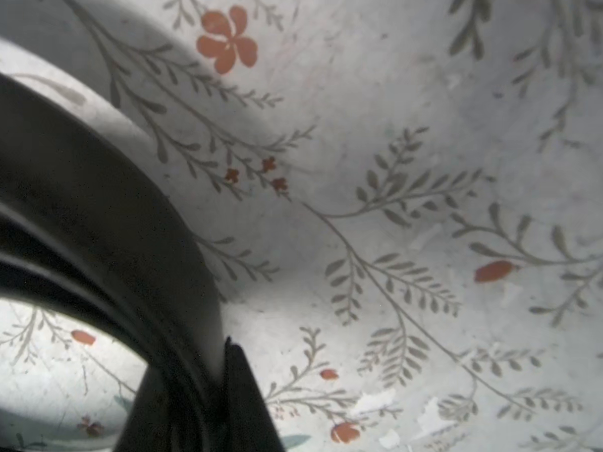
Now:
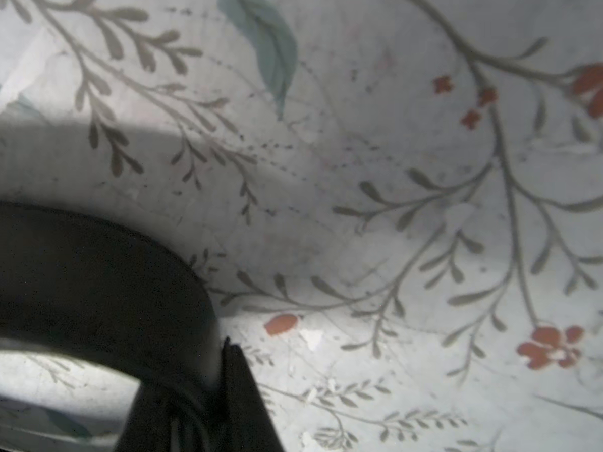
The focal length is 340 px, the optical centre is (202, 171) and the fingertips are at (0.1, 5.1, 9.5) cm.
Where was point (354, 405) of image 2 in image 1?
[499, 374]
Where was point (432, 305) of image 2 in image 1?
out of view
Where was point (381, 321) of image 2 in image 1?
[582, 289]
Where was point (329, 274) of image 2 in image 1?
[571, 227]
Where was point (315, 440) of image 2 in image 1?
[439, 406]
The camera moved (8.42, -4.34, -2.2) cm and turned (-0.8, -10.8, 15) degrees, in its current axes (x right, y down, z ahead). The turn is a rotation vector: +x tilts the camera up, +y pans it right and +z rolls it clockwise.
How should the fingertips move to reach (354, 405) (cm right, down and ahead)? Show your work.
In image 1: (499, 374)
Lens distortion: small
Corrected for the turn = (499, 374) rotated by (0.8, 10.8, -15) degrees = (690, 303)
Disparity in x = 690 - 354 = 336 px
Pixels from centre = 690 - 202 = 488 px
Depth = (focal length × move right - pixels from centre × move ahead) / disparity = (340 × 8.42 - 488 × (-2.2)) / 336 = (2862.8 - (-1073.6)) / 336 = 3936.4 / 336 = 11.7 cm
Right of the camera ≈ 5.3 cm
Down from the camera ≈ 7.5 cm
From the fingertips = (right, down, depth) - fingertips = (5.3, 7.5, 11.7) - (0.1, 5.1, 9.5) = (5.2, 2.4, 2.2) cm
Would the fingertips close on that exact spot? no
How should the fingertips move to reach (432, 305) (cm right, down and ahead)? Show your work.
In image 1: out of view, so can't triangulate
Depth ≈ 9.8 cm
Right of the camera ≈ 6.7 cm
Down from the camera ≈ 3.6 cm
From the fingertips = (right, down, depth) - fingertips = (6.7, 3.6, 9.8) - (0.1, 5.1, 9.5) = (6.6, -1.5, 0.3) cm
Would the fingertips close on that exact spot? no
